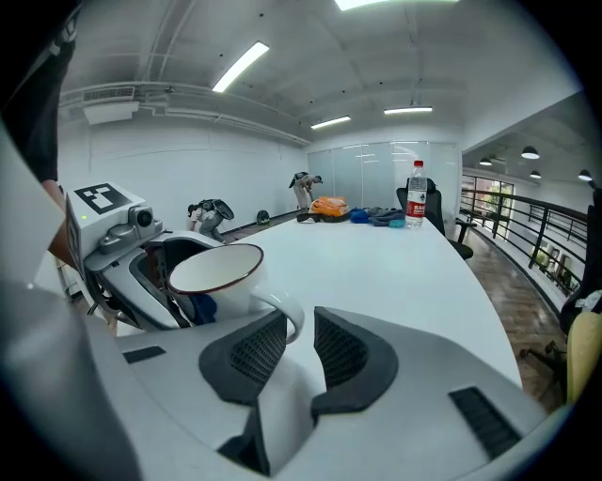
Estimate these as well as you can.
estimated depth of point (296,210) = 6.1 metres.
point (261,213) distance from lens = 4.7 metres.
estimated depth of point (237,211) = 4.1 metres.
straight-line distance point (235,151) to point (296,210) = 3.4 metres.
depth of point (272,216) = 5.2 metres.
